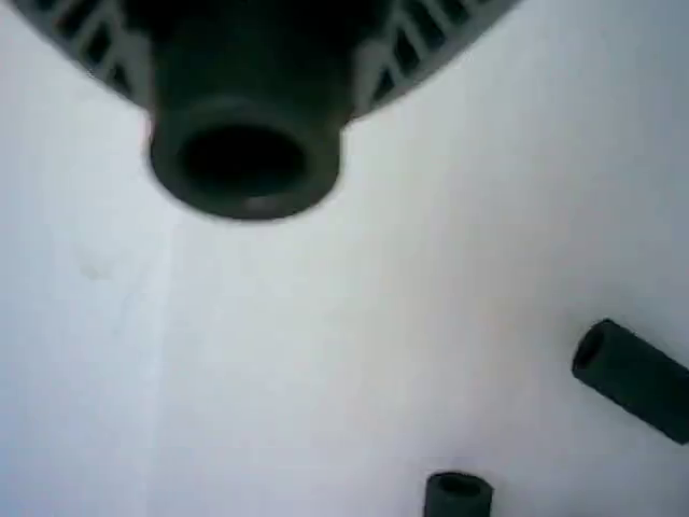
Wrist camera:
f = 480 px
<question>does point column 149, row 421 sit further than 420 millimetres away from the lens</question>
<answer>Nope</answer>
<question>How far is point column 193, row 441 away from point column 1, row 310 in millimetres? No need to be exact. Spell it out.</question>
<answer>One hundred thirty-nine millimetres</answer>
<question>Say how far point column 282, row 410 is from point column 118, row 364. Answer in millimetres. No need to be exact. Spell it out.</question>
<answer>Ninety-eight millimetres</answer>
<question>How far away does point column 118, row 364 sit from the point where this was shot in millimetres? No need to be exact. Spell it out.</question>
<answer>Two hundred seventy-nine millimetres</answer>
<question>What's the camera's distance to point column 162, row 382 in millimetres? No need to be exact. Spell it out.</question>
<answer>Two hundred seventy-seven millimetres</answer>
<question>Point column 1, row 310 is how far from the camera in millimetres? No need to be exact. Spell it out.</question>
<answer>Two hundred eighty-six millimetres</answer>
